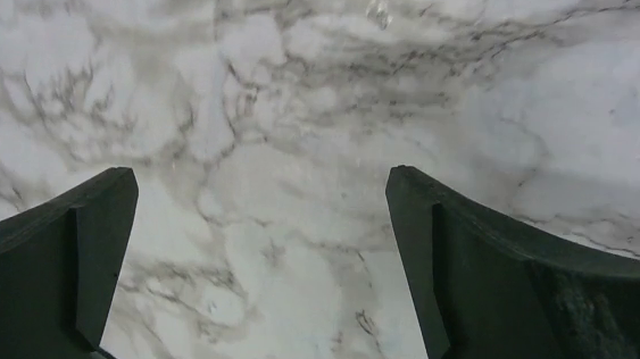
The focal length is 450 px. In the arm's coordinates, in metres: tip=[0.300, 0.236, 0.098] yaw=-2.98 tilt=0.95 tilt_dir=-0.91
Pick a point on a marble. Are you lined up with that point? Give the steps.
Marble: at (259, 26)
Spot straight below the gripper: (360, 147)
Gap right in the image ≈ -0.057 m
Gap up in the image ≈ 0.063 m
Image right, in the arm's axes = (cos(yaw), sin(yaw)) = (cos(-2.98), sin(-2.98)) = (-0.987, -0.161)
Image up, in the arm's axes = (-sin(yaw), cos(yaw)) = (0.161, -0.987)
Move = gap right * image right + gap up * image up = -0.057 * (-0.987, -0.161) + 0.063 * (0.161, -0.987) = (0.066, -0.053) m
Target = tip + move = (0.300, 0.236) + (0.066, -0.053) = (0.366, 0.183) m
Length of the move = sqrt(0.066^2 + (-0.053)^2) = 0.085 m
Lined up (within 0.02 m)? 0.085 >= 0.02, so no
